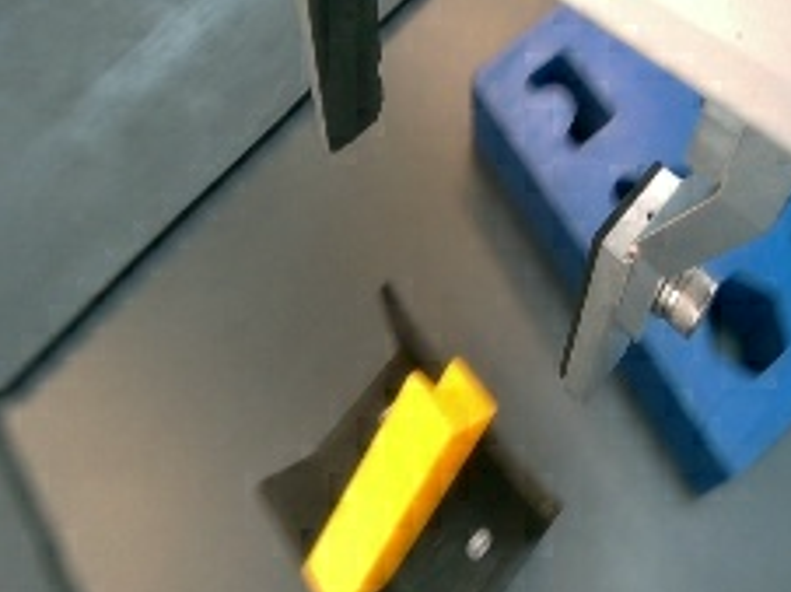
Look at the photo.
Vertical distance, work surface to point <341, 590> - 2.1 inches
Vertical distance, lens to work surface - 12.8 inches
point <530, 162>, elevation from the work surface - 1.9 inches
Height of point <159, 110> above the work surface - 1.6 inches
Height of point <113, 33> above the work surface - 2.8 inches
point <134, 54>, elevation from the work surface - 2.4 inches
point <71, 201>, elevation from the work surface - 1.5 inches
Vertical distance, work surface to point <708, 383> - 2.0 inches
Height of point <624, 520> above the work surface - 0.0 inches
